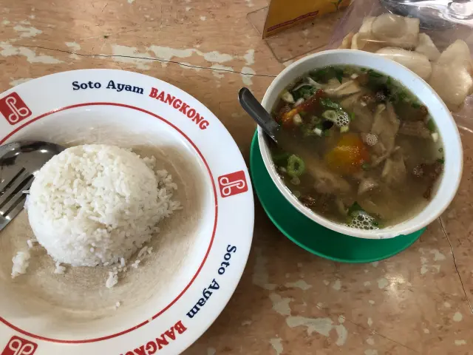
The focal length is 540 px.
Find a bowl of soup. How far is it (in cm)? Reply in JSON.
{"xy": [361, 144], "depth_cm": 39.2}
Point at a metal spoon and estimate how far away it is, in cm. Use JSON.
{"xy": [258, 113], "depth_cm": 35.9}
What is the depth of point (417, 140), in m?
0.393
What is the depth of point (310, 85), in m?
0.398
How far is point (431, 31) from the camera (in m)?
0.472
